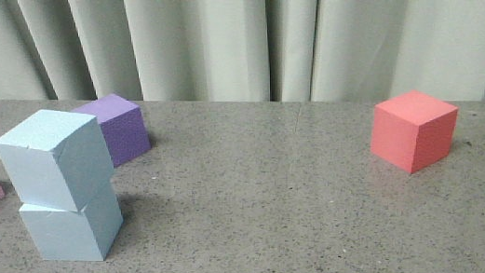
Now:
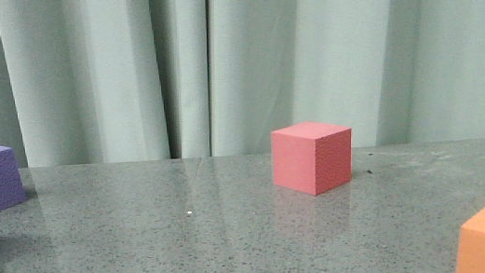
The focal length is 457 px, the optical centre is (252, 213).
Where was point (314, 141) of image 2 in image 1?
[417, 126]
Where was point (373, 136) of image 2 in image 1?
[481, 90]
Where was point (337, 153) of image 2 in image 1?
[439, 134]
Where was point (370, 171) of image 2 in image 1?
[469, 143]
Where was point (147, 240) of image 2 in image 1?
[257, 216]
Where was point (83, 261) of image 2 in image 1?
[207, 234]
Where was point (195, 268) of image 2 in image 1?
[299, 257]
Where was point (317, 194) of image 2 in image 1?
[413, 172]
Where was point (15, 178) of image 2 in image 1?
[141, 131]
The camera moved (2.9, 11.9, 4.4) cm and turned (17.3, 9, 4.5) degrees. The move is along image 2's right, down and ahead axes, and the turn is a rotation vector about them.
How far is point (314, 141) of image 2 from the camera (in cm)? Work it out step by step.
Match in image 1: (417, 126)
Lens distortion: small
Corrected for the turn = (417, 126) rotated by (-17.3, -9, -4.5) degrees = (336, 257)
Parallax in y = 257 − 141 = 116 px
Pixels from centre = 257 − 213 = 44 px
Depth = (focal length × move down − pixels from centre × move ahead) / parallax = (457 × 11.9 − 44 × 4.4) / 116 = (5438.3 − 193.6) / 116 = 5244.7 / 116 = 45.2 cm
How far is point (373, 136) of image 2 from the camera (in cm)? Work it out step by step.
Match in image 1: (481, 90)
Lens distortion: small
Corrected for the turn = (481, 90) rotated by (-17.3, -9, -4.5) degrees = (386, 221)
Parallax in y = 221 − 136 = 85 px
Pixels from centre = 221 − 213 = 8 px
Depth = (focal length × move down − pixels from centre × move ahead) / parallax = (457 × 11.9 − 8 × 4.4) / 85 = (5438.3 − 35.2) / 85 = 5403.1 / 85 = 63.6 cm
